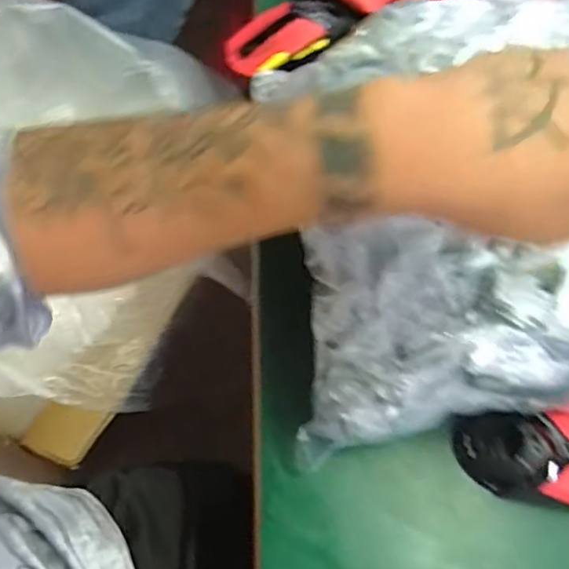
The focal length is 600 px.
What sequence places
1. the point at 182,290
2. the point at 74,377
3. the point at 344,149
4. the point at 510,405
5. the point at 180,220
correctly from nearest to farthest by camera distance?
the point at 344,149 < the point at 180,220 < the point at 510,405 < the point at 74,377 < the point at 182,290

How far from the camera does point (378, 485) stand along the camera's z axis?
0.42 m

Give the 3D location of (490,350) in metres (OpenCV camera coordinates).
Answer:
(0.114, 0.040, 0.356)

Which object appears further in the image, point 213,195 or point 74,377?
point 74,377

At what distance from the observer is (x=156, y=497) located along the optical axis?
506 mm

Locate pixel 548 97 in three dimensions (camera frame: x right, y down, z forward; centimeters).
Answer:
(10.2, -7.2, 26.3)

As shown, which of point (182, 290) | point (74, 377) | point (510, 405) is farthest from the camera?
point (182, 290)

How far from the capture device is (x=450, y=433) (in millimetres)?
439

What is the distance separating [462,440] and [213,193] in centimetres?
26.6

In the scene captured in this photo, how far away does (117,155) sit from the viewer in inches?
11.15

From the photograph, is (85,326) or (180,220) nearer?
(180,220)

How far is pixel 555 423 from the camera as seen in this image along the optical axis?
414mm

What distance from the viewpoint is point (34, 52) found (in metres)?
0.56

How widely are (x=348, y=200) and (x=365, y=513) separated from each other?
0.25 meters

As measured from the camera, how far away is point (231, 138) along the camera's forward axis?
0.897 ft

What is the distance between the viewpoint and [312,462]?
1.316ft

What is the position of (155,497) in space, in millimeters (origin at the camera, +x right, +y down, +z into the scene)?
(-116, 190, 506)

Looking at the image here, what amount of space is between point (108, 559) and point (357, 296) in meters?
0.28

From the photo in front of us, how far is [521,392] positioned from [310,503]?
0.500 ft

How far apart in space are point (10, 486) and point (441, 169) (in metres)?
0.41

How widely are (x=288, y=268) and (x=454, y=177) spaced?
0.33 metres

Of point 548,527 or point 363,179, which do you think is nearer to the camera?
point 363,179

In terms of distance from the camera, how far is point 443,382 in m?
0.37
